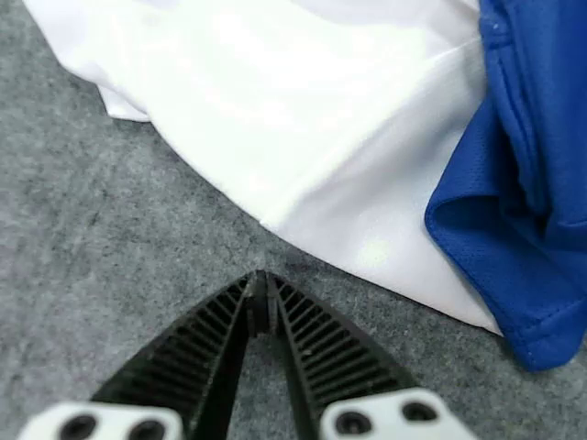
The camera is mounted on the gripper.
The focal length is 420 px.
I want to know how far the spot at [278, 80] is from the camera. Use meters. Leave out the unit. 0.143
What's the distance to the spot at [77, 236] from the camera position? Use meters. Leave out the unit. 0.142
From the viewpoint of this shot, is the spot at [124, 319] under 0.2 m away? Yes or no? yes
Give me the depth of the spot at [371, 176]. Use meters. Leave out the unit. 0.135
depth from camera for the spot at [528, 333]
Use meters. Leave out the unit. 0.133
